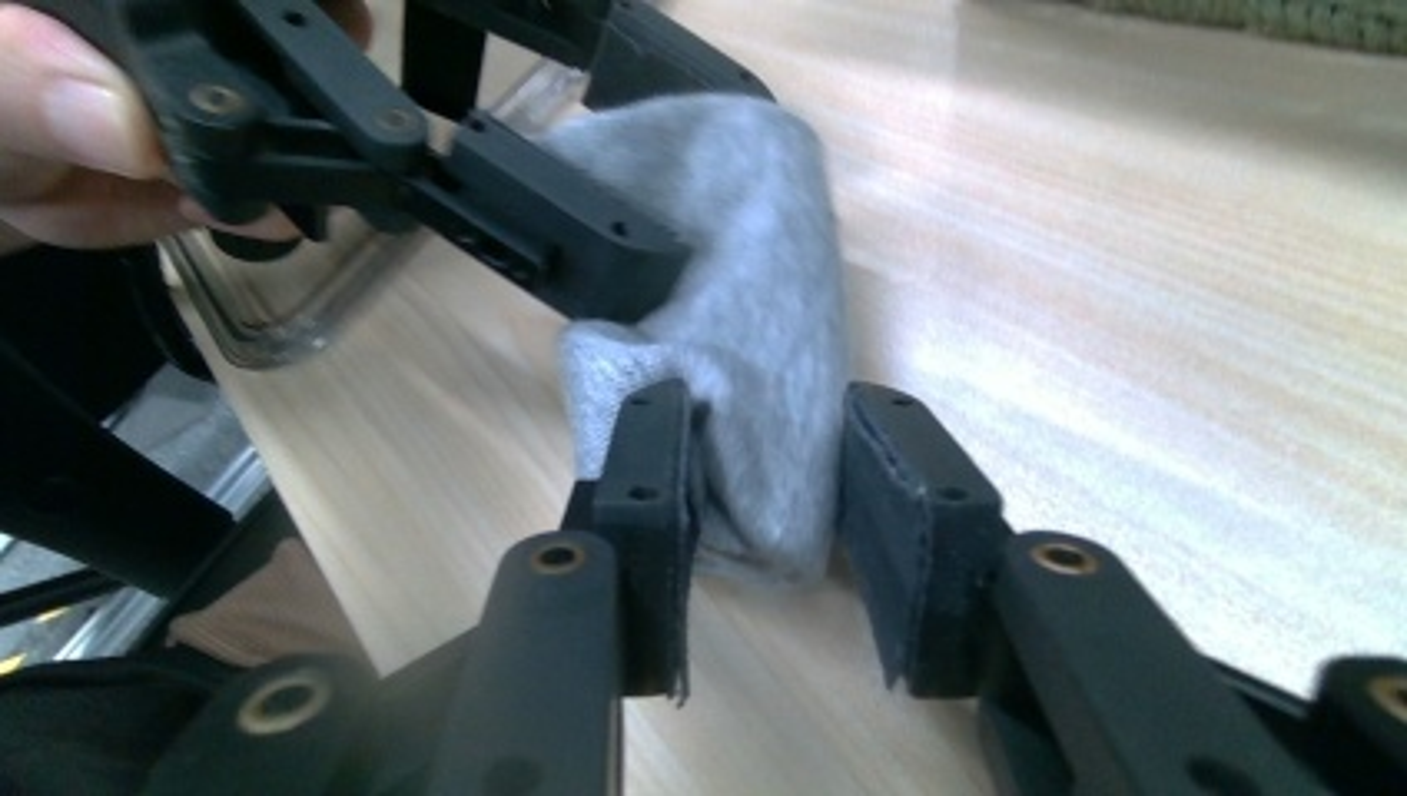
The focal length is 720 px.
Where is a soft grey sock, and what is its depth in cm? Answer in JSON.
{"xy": [711, 157], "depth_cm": 11.9}
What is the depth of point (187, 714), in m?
0.24
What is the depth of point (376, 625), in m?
0.15
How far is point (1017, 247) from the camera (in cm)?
13.2
